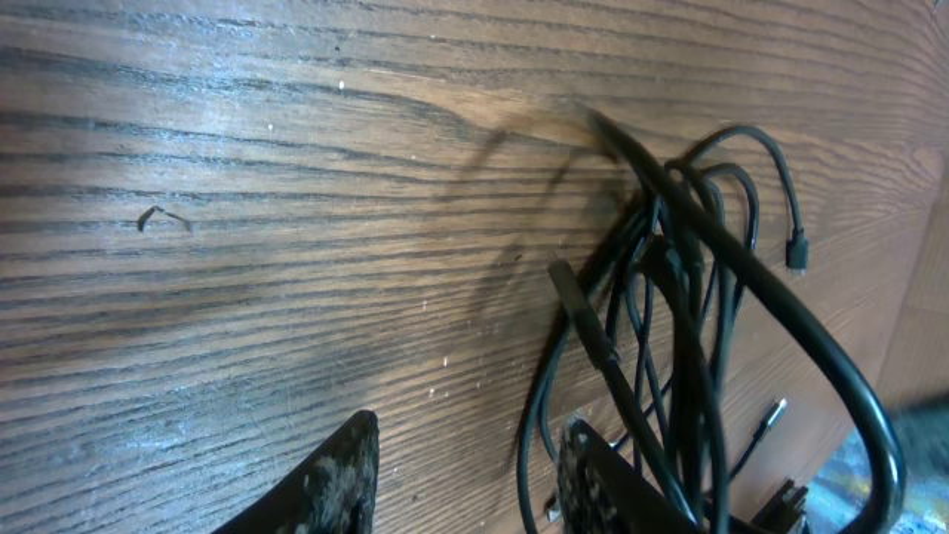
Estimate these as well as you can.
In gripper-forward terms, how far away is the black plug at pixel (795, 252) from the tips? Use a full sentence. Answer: The remaining forward travel before the fingers are even with the black plug at pixel (795, 252) is 9.5 in.
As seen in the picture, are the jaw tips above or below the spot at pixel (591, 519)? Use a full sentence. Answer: In the picture, the jaw tips are above the spot at pixel (591, 519).
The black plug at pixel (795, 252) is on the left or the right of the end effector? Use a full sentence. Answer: Relative to the gripper, the black plug at pixel (795, 252) is on the right.
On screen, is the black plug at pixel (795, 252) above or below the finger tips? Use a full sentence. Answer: The black plug at pixel (795, 252) appears above the finger tips in the image.
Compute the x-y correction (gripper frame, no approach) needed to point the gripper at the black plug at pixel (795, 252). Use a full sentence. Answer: To line the gripper up with the black plug at pixel (795, 252) in its own frame, it should move 9.0 in to the right and 2.7 in down.
